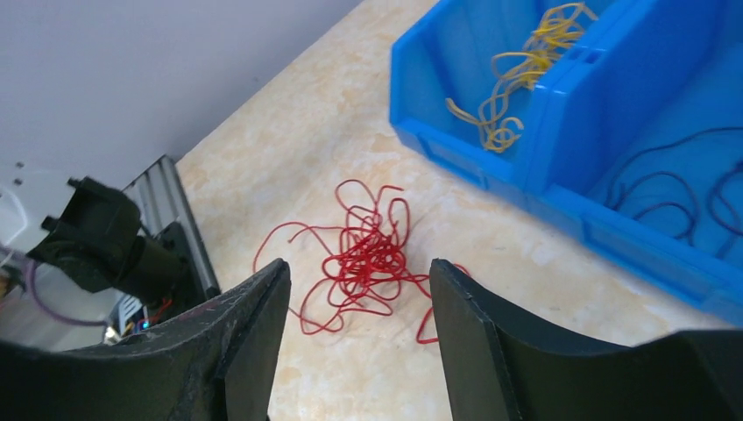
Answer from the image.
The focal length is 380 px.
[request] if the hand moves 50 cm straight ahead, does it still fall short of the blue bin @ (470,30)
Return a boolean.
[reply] false
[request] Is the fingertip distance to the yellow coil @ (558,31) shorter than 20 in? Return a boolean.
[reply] true
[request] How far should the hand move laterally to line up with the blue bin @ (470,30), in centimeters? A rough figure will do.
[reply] 10 cm to the right
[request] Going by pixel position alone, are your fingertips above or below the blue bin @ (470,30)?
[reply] below
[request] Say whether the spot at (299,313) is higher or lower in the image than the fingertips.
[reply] lower
